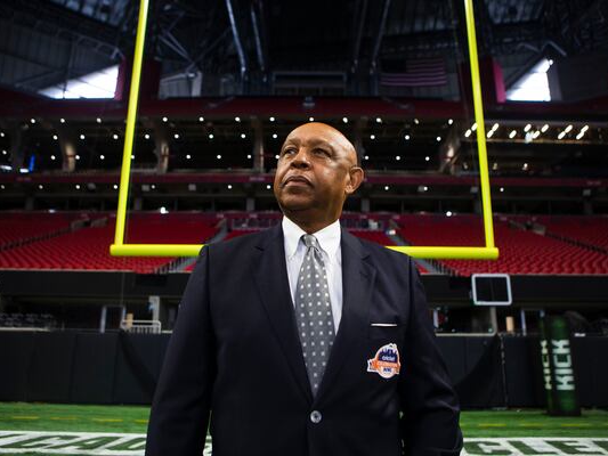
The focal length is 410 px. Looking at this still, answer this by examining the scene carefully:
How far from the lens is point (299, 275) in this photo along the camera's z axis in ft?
4.77

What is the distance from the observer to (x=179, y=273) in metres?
12.9

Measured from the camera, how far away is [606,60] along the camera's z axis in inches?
850

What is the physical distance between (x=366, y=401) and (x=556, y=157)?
83.9 feet

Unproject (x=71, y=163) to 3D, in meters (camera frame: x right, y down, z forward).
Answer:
(-12.76, -3.53, 22.50)

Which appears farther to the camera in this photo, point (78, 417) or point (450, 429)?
point (78, 417)

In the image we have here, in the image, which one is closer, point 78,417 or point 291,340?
point 291,340

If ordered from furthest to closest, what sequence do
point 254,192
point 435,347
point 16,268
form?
1. point 254,192
2. point 16,268
3. point 435,347

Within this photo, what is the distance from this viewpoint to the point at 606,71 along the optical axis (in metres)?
21.6

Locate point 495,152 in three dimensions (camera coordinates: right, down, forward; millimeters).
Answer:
(10187, -4030, 21995)

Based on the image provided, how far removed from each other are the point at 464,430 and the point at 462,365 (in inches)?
122

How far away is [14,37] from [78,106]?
452 inches

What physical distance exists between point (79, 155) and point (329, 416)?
2593 cm

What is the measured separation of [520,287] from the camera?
40.7 feet

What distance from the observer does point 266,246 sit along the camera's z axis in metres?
1.53

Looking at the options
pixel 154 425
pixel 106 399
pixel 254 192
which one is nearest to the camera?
pixel 154 425

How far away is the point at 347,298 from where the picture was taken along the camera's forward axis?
1375 millimetres

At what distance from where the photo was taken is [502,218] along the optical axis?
803 inches

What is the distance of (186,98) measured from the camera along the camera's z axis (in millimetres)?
21318

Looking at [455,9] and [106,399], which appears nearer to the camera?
[106,399]

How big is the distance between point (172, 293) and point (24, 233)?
9.76 meters

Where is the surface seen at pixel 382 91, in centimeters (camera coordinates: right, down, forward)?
(540, -935, 2832)

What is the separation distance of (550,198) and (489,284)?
21319 mm
